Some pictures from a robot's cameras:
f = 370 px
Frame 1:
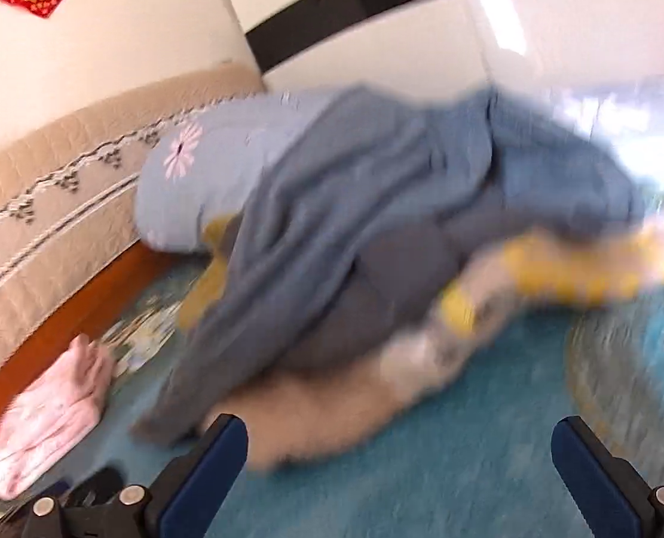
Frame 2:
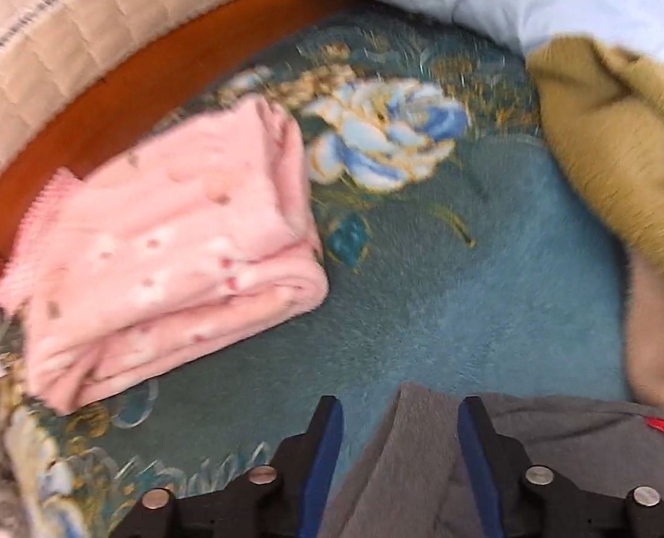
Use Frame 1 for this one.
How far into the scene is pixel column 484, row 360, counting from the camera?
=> 8.6 inches
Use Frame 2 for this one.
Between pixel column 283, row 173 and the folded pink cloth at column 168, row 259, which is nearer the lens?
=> the folded pink cloth at column 168, row 259
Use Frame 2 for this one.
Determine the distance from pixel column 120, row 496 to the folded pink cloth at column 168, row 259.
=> 7.0 inches
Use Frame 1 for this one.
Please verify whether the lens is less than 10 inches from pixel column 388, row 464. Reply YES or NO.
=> YES
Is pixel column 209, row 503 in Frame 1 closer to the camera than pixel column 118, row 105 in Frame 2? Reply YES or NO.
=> YES
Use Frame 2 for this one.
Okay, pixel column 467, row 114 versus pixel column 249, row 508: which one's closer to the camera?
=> pixel column 249, row 508
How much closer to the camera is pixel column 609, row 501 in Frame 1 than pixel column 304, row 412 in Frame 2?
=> 6.1 inches
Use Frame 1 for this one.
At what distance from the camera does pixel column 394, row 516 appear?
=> 6.0 inches
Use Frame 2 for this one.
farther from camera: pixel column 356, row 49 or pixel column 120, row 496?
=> pixel column 356, row 49
